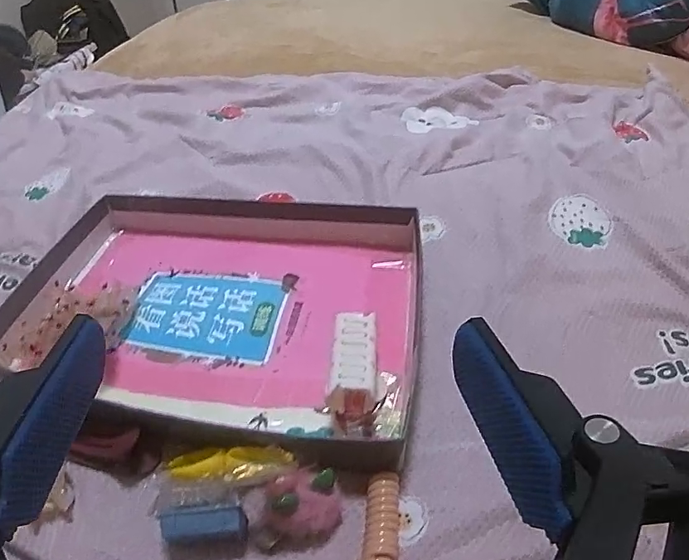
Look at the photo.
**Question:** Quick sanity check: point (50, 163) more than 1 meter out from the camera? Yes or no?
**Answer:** No

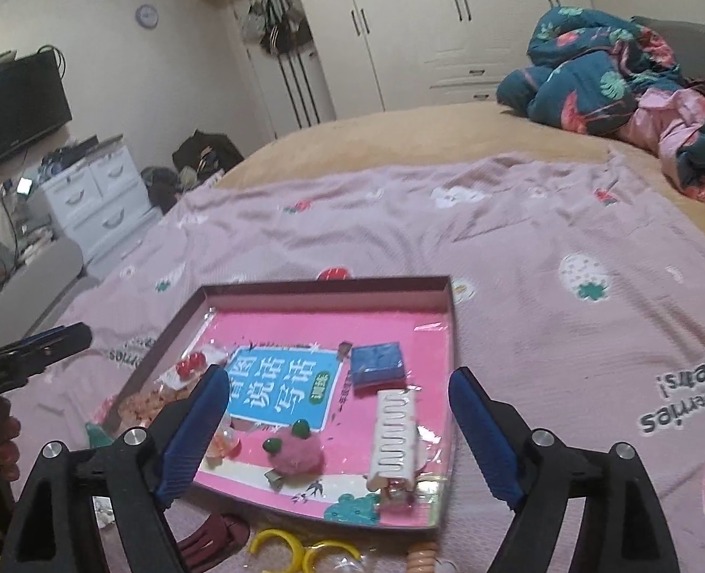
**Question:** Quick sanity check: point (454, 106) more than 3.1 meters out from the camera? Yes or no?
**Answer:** No

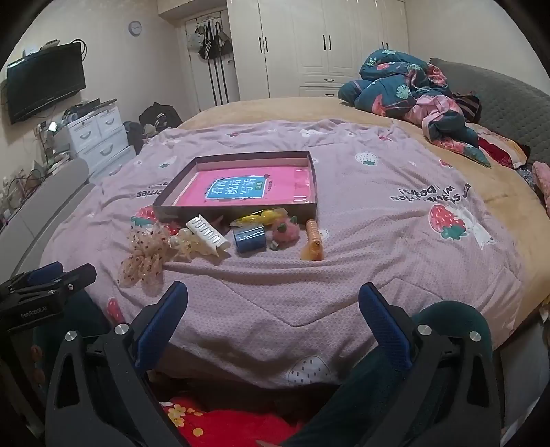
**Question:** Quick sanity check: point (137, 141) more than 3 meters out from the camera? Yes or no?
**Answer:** No

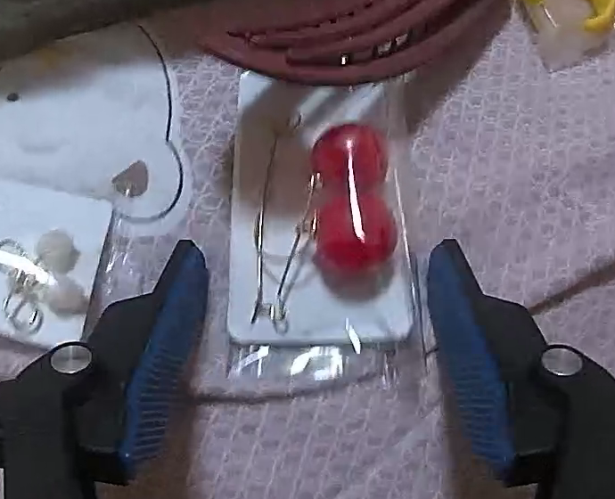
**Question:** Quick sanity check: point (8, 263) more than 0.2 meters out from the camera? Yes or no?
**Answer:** No

